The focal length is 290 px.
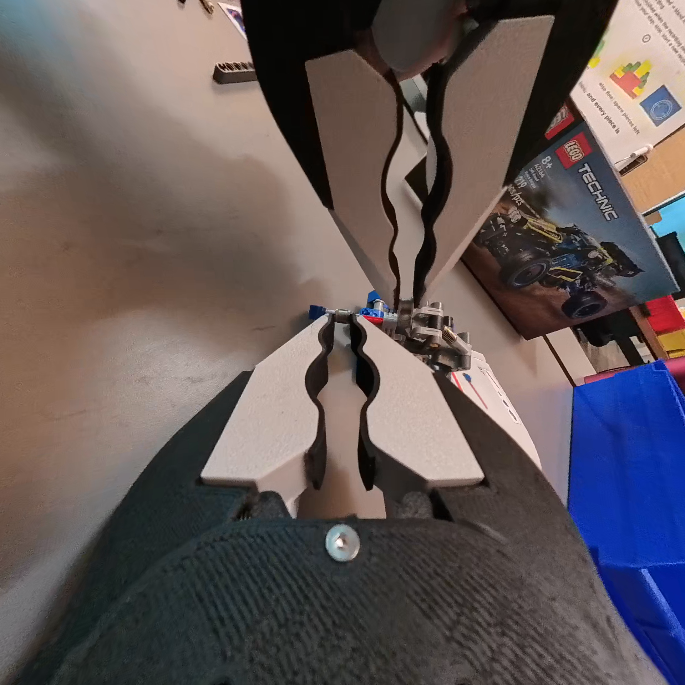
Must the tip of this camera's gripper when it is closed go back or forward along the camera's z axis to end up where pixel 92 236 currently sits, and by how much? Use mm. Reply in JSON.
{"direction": "back", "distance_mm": 34}

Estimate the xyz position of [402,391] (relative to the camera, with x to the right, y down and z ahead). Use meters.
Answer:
(0.018, 0.015, 0.086)

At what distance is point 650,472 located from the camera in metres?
0.267

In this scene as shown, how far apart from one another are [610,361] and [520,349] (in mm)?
3863

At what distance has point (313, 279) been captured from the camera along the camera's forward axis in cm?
18.7

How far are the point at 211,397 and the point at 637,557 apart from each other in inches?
13.03

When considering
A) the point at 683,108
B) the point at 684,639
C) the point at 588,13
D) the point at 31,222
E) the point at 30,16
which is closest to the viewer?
the point at 588,13

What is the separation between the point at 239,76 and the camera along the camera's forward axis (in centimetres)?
20.4

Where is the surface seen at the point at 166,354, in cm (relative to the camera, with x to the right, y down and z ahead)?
(-7.4, 0.5, 12.0)

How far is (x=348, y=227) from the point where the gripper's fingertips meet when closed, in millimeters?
51

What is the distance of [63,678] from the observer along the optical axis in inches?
1.46

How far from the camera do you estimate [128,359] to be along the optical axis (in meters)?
0.112

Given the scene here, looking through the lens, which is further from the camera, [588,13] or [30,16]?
[30,16]

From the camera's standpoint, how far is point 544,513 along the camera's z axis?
5.8cm

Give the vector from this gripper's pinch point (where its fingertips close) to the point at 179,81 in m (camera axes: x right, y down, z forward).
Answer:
(-0.100, -0.145, 0.023)

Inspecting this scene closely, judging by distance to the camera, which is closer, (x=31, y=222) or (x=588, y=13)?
(x=588, y=13)

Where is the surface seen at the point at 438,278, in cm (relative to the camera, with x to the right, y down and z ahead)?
(4.4, -2.9, 13.1)

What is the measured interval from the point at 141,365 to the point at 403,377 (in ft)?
0.332

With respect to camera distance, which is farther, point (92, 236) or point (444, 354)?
point (444, 354)

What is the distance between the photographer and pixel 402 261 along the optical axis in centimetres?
26.4

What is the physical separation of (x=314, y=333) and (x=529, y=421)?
0.302m

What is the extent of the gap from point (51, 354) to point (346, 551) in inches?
4.55

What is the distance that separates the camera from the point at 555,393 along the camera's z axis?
0.387 m

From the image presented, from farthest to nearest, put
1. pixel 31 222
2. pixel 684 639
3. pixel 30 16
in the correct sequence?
1. pixel 684 639
2. pixel 30 16
3. pixel 31 222

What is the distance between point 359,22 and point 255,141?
15.0 centimetres

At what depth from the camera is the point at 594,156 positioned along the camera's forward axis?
24.3 centimetres

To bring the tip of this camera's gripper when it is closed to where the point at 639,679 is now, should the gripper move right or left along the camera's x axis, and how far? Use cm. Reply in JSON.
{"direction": "right", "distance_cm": 4.1}
